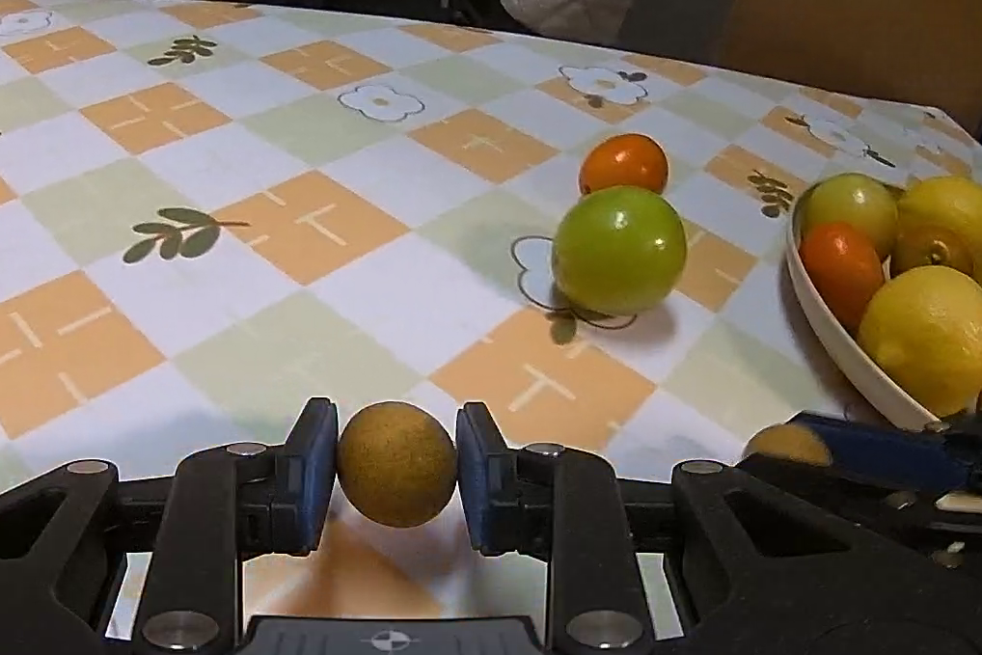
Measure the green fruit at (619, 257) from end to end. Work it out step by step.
True span ~ 4.4 cm
Endpoints: (619, 186), (619, 315)
Span in pixels = 315 - 186 = 129 px
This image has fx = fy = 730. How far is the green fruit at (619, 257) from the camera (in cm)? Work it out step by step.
Depth = focal length * true span / span in pixels = 730 * 4.4 / 129 = 24.9 cm
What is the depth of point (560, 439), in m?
0.208
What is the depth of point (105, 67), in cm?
36.5
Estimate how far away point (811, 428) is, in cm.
16.9
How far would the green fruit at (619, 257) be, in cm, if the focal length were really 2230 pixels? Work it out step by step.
Depth = focal length * true span / span in pixels = 2230 * 4.4 / 129 = 76.1 cm
